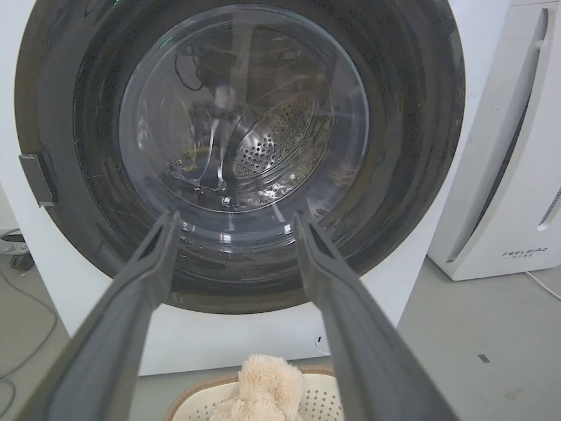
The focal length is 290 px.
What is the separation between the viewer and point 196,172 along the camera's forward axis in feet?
1.285

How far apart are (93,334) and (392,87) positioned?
36.9cm

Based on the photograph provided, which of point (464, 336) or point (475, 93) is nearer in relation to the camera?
point (475, 93)

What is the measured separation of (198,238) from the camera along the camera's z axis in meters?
0.415

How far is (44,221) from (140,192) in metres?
0.133

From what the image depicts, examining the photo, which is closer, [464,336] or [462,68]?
[462,68]

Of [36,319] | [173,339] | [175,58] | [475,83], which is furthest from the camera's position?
[36,319]

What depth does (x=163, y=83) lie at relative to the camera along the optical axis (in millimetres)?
317

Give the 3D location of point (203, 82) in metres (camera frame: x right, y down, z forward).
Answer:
(-0.093, -0.155, 0.332)

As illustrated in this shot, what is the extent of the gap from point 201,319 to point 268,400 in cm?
16.3

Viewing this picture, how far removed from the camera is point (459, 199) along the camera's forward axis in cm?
80.9

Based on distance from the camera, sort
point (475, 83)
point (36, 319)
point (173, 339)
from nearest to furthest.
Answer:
point (475, 83), point (173, 339), point (36, 319)

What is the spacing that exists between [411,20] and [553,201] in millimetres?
724

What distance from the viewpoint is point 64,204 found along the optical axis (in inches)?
11.94

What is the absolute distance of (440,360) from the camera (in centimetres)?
66.4

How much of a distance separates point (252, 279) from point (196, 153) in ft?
0.662

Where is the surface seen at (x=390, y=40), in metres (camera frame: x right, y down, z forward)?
(0.114, -0.179, 0.307)

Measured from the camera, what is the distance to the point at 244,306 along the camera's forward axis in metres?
0.438

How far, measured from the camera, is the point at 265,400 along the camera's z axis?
411 mm

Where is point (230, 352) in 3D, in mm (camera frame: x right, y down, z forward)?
(-97, 272, 544)

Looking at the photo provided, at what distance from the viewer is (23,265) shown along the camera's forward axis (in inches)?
31.08

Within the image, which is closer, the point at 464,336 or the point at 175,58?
the point at 175,58

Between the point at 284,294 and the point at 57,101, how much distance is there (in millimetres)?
378
